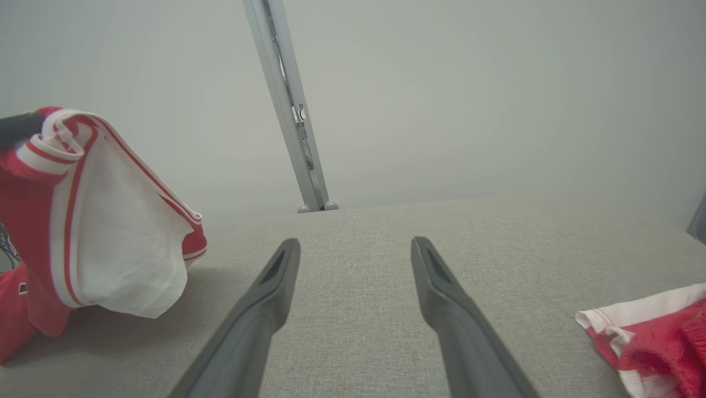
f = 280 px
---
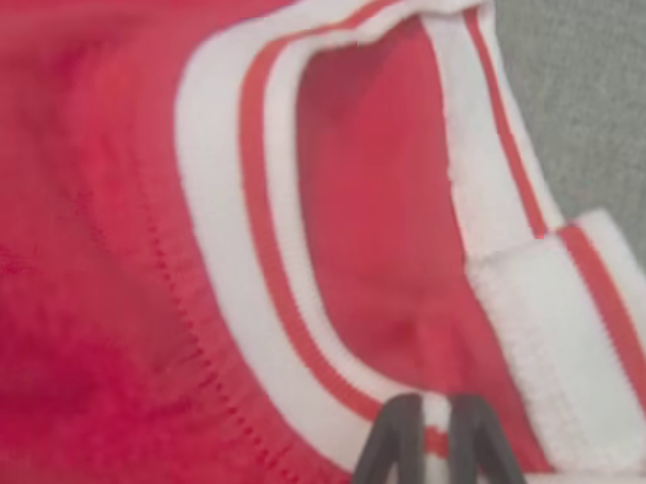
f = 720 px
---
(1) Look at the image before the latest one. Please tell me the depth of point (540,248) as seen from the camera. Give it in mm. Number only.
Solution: 303
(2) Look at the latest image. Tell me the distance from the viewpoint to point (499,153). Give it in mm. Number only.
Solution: 135
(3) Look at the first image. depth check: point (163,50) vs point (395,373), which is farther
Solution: point (163,50)
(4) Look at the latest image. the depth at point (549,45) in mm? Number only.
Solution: 160
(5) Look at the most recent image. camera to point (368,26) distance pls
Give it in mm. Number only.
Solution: 142
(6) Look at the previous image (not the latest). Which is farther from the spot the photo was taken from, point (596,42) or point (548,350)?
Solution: point (596,42)
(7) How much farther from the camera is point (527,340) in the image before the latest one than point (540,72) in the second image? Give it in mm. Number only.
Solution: 52
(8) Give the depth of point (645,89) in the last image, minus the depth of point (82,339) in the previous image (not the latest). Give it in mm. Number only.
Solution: -124
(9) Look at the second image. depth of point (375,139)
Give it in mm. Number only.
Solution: 138
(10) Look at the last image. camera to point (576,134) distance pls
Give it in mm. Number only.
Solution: 147
